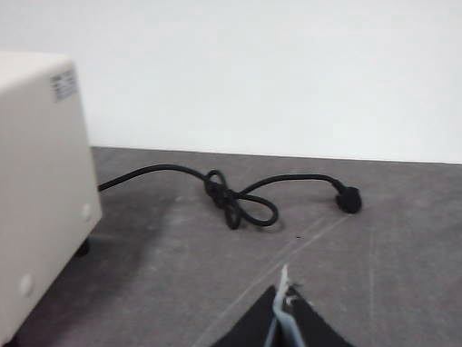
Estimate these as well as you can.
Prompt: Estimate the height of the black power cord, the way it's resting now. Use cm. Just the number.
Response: 4.0

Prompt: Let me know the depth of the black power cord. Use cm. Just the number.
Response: 56.3

